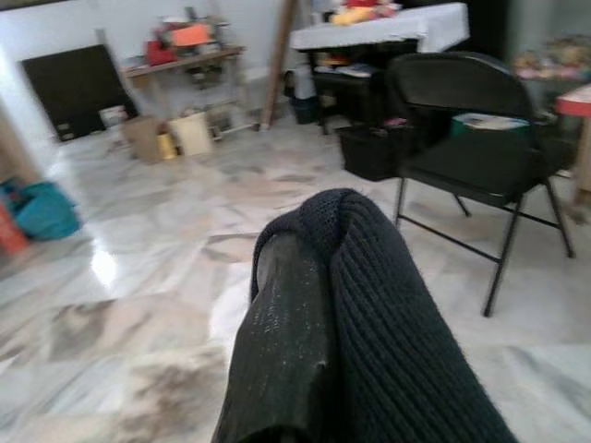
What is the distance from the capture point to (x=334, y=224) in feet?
0.28

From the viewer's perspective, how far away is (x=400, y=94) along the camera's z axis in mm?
1185

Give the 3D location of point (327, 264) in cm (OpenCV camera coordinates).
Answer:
(0.6, 0.9, 7.8)

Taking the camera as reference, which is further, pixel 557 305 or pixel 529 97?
pixel 557 305

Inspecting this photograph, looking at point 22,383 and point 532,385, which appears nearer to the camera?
point 532,385

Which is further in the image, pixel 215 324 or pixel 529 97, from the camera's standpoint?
pixel 215 324

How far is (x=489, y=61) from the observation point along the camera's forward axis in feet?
2.77

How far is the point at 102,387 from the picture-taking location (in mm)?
1101

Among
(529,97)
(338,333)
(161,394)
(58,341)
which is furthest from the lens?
(58,341)

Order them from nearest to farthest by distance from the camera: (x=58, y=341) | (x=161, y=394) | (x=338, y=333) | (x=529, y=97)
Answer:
(x=338, y=333), (x=529, y=97), (x=161, y=394), (x=58, y=341)

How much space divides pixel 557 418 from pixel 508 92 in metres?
0.73

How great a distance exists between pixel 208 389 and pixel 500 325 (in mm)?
825

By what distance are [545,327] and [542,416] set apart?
0.26 m

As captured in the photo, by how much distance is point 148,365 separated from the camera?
1141 mm

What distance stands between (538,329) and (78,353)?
1401 millimetres

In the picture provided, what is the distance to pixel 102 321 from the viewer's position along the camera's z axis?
4.466ft

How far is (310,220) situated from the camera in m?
0.09

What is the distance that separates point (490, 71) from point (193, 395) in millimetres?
1102

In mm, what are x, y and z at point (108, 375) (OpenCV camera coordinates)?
(-574, 470, 1136)

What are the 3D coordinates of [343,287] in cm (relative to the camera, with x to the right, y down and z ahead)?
(0.8, 1.2, 6.9)

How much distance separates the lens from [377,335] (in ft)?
0.20

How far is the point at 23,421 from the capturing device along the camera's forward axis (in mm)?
1050
